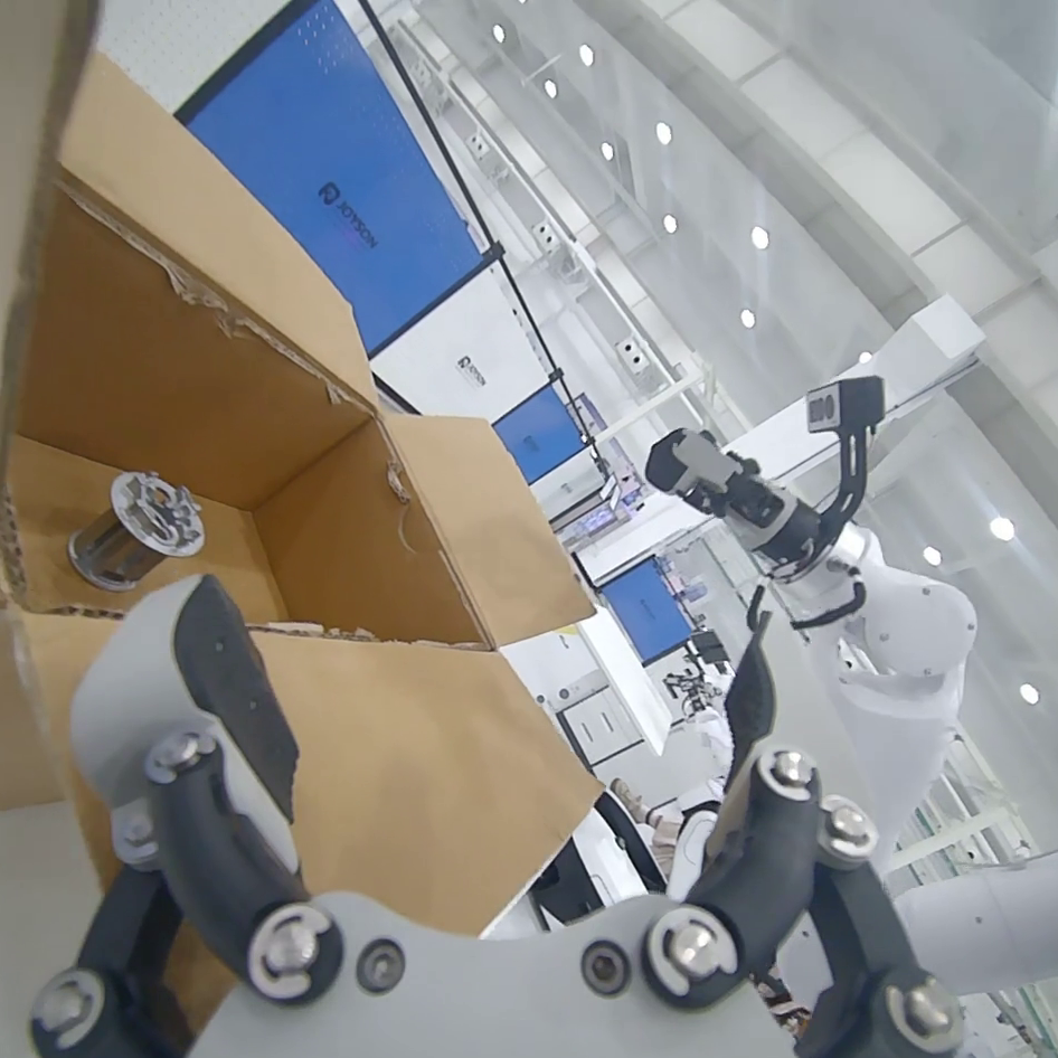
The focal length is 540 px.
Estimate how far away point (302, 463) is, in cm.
46.8
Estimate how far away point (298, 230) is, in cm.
237.7
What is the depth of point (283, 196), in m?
2.22
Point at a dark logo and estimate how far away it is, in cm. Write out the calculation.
Location: (329, 190)
Edge pixels: (323, 184), (370, 247)
Apparent size = √((370 - 323)² + (247 - 184)²) = 79 px
Actual size ≈ 33.5 cm
Depth = focal length · actual size / apparent size = 540 · 33.5 / 79 = 229.0 cm
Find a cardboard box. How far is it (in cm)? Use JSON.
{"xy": [130, 313], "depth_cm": 28.7}
